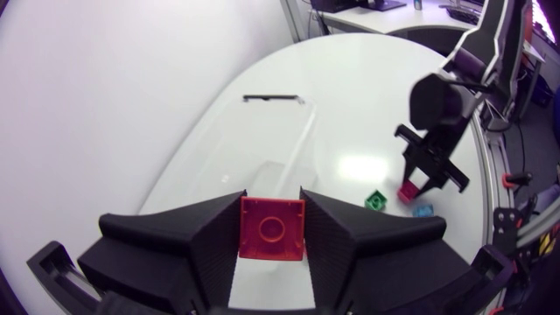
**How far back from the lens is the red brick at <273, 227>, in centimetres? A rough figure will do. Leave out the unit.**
9

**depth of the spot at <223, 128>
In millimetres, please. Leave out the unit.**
360

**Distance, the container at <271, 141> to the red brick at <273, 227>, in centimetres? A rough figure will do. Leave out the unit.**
34

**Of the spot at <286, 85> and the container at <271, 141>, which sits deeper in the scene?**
spot at <286, 85>

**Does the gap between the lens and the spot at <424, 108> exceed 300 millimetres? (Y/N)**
N

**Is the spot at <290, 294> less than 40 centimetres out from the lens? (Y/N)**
Y

